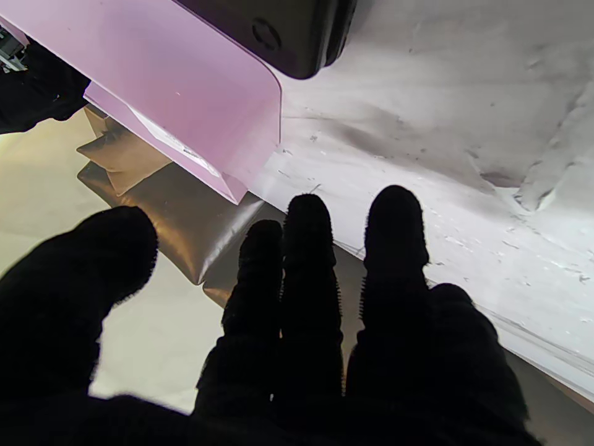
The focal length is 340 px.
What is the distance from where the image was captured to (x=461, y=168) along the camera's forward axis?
0.147m

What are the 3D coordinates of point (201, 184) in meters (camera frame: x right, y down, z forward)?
(-0.181, -0.072, 0.643)

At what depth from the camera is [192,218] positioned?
613 millimetres

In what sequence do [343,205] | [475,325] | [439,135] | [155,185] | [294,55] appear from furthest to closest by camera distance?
[155,185] → [343,205] → [439,135] → [294,55] → [475,325]

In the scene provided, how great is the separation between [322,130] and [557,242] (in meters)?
0.131

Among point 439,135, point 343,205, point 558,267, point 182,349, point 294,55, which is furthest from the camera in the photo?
point 182,349

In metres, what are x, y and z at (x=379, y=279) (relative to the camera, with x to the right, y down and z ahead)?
(0.022, 0.015, 0.090)

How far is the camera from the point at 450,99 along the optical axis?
117 mm

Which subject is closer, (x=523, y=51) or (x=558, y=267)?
(x=523, y=51)

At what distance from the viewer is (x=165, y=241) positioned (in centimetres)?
60.3

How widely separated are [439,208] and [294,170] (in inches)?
5.84

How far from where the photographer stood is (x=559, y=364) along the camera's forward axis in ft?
1.068

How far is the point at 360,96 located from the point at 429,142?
0.118ft

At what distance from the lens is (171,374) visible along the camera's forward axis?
498 millimetres

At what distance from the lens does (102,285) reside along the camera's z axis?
0.230 ft

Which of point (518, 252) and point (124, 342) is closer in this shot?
point (518, 252)

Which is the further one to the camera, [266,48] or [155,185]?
[155,185]

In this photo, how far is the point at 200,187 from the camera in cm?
64.1

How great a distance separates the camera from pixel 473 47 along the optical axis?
0.096 metres

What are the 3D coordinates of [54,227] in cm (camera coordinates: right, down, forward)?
(-47.3, 0.8, 66.2)

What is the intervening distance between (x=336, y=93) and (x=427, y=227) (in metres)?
0.120

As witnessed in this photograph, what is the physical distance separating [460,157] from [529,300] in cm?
14.9

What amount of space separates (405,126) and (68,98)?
0.233 m
